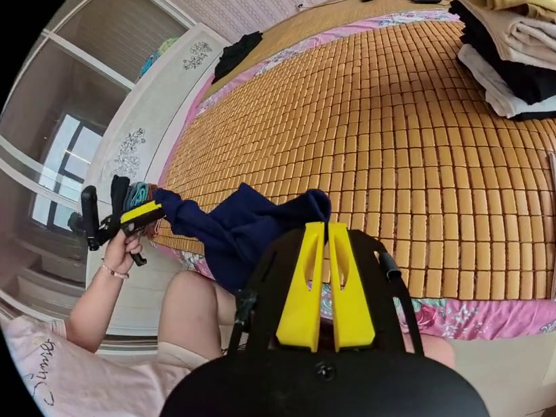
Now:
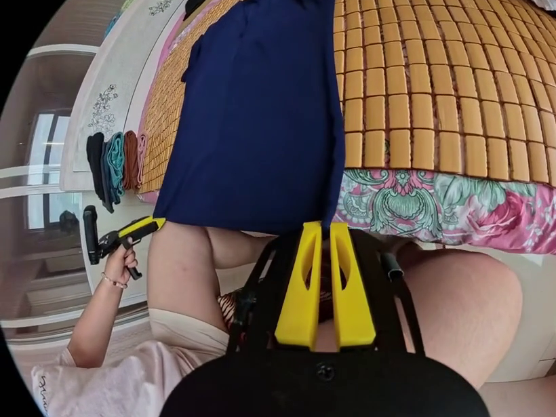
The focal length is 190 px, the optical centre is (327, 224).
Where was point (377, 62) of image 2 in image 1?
[348, 207]
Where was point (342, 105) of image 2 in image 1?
hidden
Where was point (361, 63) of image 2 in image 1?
[338, 207]
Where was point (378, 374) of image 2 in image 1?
on the gripper
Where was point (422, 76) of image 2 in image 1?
[375, 223]
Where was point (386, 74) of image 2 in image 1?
[353, 219]
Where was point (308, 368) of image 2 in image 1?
on the gripper
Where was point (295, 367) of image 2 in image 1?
on the gripper
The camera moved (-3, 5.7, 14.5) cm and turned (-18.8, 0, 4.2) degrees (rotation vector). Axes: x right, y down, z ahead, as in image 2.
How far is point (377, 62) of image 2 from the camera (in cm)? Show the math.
Same point in image 1: (348, 207)
Lens distortion: too large to triangulate
Estimated depth ≈ 18.5 cm
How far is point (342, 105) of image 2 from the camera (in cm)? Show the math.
Same point in image 1: hidden, so can't triangulate
Estimated depth ≈ 21.3 cm
